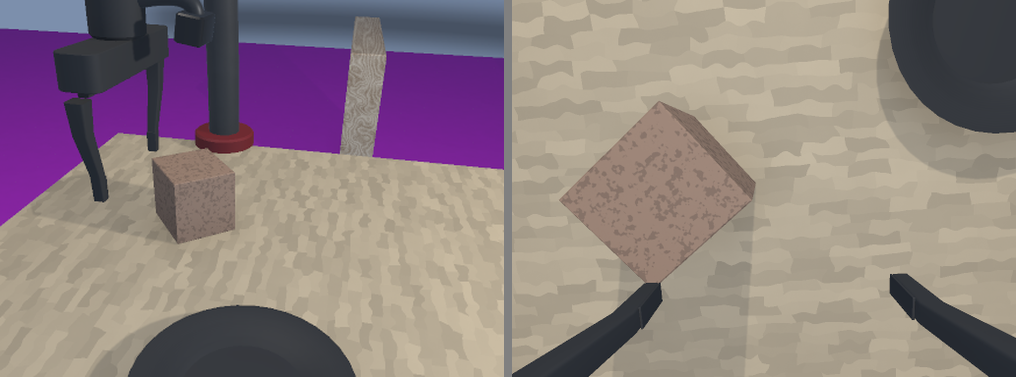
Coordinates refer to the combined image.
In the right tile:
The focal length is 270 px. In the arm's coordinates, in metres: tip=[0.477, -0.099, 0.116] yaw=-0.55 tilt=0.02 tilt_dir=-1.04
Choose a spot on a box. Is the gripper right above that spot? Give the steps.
Box: at (661, 192)
Where the gripper would land: (770, 233)
Offset right in the image ≈ -0.054 m
Offset up in the image ≈ 0.046 m
Image right, in the arm's axes = (cos(yaw), sin(yaw)) = (cos(-0.55), sin(-0.55)) = (0.853, -0.523)
Image up, in the arm's axes = (-sin(yaw), cos(yaw)) = (0.523, 0.853)
Move = offset right × image right + offset up × image up = -0.054 × (0.853, -0.523) + 0.046 × (0.523, 0.853) = (-0.022, 0.067) m
Goal = tip + move = (0.477, -0.099) + (-0.022, 0.067) = (0.455, -0.032) m
Distance to move = √((-0.022)² + 0.067²) = 0.071 m
Lined up (within 0.02 m)? 0.071 ≥ 0.02, so no
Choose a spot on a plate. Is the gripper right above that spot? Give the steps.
Plate: at (959, 59)
Where the gripper would land: (770, 233)
Offset right in the image ≈ 0.135 m
Offset up in the image ≈ 0.119 m
Image right, in the arm's axes = (cos(yaw), sin(yaw)) = (cos(-0.55), sin(-0.55)) = (0.853, -0.523)
Image up, in the arm's axes = (-sin(yaw), cos(yaw)) = (0.523, 0.853)
Move = offset right × image right + offset up × image up = 0.135 × (0.853, -0.523) + 0.119 × (0.523, 0.853) = (0.177, 0.031) m
Goal = tip + move = (0.477, -0.099) + (0.177, 0.031) = (0.654, -0.068) m
Distance to move = √(0.177² + 0.031²) = 0.180 m
Lined up (within 0.02 m)? 0.180 ≥ 0.02, so no
